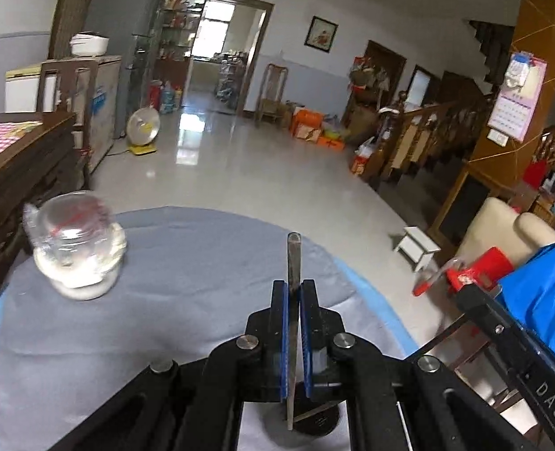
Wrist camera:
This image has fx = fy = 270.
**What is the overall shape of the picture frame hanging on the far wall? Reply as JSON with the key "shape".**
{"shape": "rectangular"}

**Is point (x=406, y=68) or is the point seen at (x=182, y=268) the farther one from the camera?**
point (x=406, y=68)

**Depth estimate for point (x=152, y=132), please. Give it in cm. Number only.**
222.4

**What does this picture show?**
A black gripper holds a thin, light-coloured stick over a grey-blue surface in a house with a shiny pale floor and a wooden staircase.

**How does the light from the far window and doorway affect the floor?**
It leaves bright, glossy reflections on the floor.

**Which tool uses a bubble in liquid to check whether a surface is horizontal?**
A spirit level

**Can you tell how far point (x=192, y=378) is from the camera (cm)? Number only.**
7.1

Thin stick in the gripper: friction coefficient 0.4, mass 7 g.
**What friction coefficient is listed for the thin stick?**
0.4

